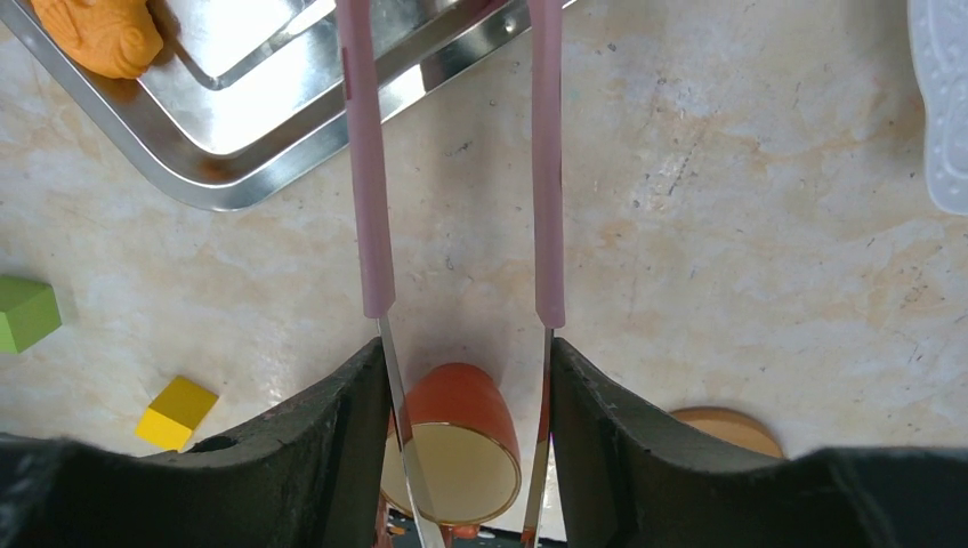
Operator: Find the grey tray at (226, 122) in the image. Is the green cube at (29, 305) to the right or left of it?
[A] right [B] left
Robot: B
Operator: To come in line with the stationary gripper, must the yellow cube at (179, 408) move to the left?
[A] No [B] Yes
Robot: A
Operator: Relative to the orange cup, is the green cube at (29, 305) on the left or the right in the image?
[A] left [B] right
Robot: A
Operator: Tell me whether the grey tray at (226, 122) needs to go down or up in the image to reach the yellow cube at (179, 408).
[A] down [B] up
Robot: A
